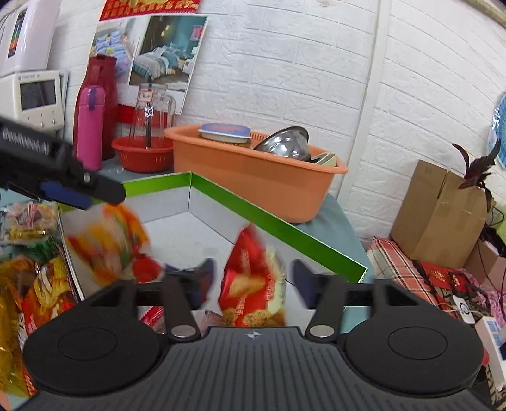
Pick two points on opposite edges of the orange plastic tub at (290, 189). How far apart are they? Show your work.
True span ≈ 26.9 cm
Edges: (173, 156), (326, 193)
Span in pixels = √((326 - 173)² + (193 - 156)²) = 157 px
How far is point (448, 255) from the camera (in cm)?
48.4
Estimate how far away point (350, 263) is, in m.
0.209
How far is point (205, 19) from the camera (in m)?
0.451
